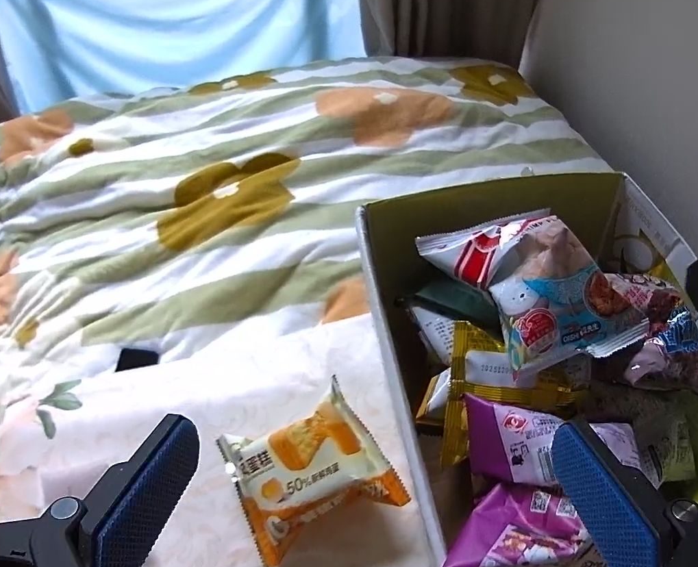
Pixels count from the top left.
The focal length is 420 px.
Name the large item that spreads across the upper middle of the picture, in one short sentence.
It is a striped quilt with a flower pattern.
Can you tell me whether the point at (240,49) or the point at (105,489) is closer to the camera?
the point at (105,489)
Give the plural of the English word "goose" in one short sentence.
The plural of "goose" is "geese".
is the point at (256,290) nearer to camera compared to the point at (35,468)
nope
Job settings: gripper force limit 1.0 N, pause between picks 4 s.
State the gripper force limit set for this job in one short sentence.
The gripper force limit is 1.0 N.
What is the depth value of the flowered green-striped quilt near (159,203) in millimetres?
783 millimeters
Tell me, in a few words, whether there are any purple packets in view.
Yes, there are purple packets.
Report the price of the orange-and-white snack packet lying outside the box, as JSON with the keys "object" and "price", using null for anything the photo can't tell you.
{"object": "orange-and-white snack packet", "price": null}
